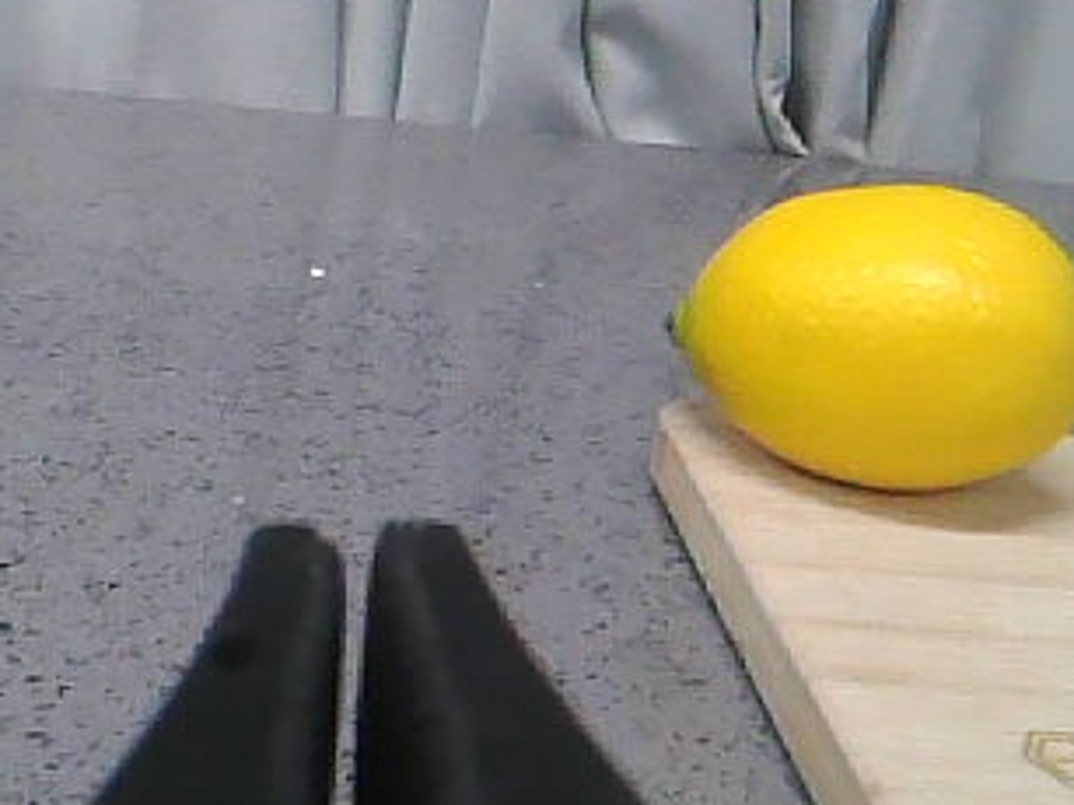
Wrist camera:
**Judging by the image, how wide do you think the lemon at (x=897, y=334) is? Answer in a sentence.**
The real-world width of the lemon at (x=897, y=334) is close to 7.4 cm.

